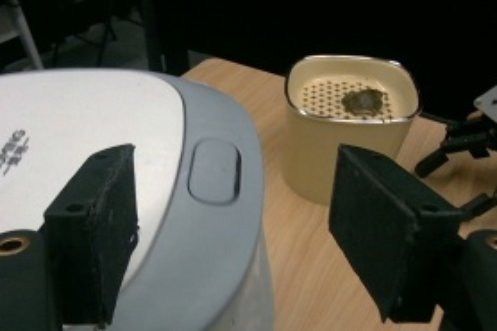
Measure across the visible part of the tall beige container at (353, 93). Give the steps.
True size ≈ 12.1 cm
Edge pixels: (287, 129), (405, 132)
Apparent size = √((405 - 287)² + (132 - 129)²) = 118 px
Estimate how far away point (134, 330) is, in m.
0.12
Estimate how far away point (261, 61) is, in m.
1.43
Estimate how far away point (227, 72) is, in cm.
73.2
